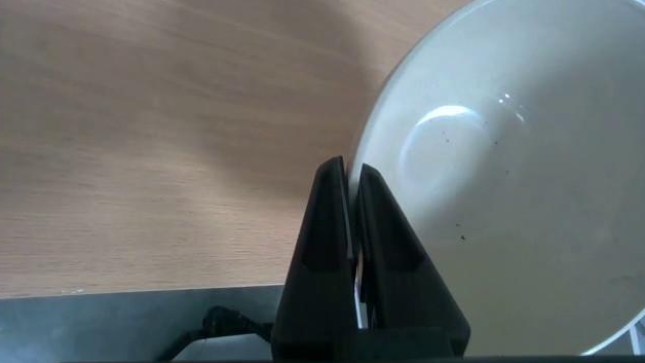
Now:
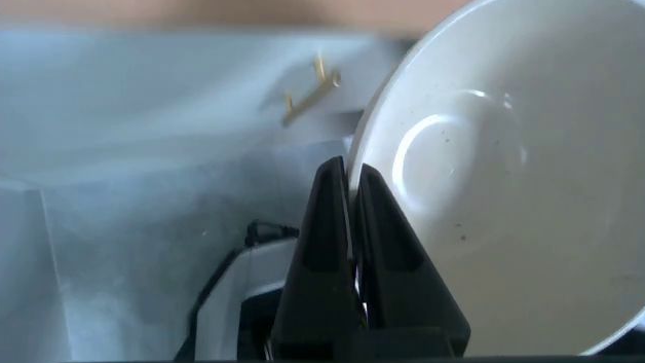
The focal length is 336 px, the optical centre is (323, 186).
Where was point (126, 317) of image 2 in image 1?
out of view
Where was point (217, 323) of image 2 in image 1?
out of view
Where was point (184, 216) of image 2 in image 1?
hidden
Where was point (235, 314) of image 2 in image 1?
out of view
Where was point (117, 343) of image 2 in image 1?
out of view
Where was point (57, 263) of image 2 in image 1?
out of view
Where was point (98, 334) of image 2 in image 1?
out of view
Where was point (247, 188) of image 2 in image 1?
hidden
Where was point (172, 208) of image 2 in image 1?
hidden
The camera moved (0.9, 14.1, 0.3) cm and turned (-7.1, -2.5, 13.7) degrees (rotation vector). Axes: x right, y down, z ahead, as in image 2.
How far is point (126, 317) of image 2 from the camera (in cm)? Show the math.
Same point in image 1: out of view, so can't triangulate
Depth: about 79.1 cm
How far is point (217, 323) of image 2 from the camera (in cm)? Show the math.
Same point in image 1: out of view, so can't triangulate
Depth: about 65.6 cm
